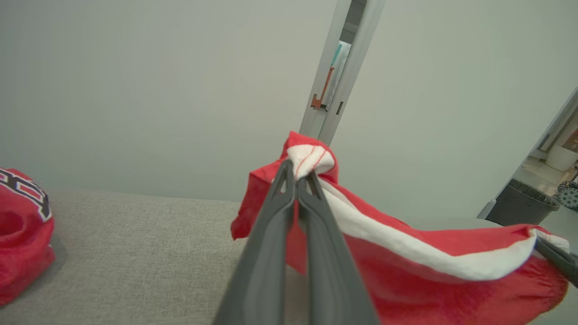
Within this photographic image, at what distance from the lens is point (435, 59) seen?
23.07 inches

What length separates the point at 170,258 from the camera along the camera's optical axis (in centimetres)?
21.8

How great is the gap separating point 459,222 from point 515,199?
84.8 cm

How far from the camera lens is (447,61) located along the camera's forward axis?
1.967ft

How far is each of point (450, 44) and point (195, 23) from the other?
638 millimetres

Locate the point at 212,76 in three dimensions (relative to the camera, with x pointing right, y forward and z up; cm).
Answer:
(-16.6, 47.2, 16.8)

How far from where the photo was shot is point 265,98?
523 mm

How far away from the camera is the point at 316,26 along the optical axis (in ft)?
1.572

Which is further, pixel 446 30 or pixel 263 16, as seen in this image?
pixel 446 30

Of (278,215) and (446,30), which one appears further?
(446,30)

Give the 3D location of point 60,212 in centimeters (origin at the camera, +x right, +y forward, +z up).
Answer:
(-25.5, 23.1, -6.6)

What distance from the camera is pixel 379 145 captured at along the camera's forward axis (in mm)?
664

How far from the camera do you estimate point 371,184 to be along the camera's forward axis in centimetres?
73.3

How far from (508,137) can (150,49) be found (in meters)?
1.206

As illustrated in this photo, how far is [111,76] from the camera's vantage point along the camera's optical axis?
0.426m

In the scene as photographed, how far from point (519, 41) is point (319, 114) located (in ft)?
2.257

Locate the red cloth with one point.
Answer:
[20, 234]

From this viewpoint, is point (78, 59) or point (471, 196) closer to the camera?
point (78, 59)
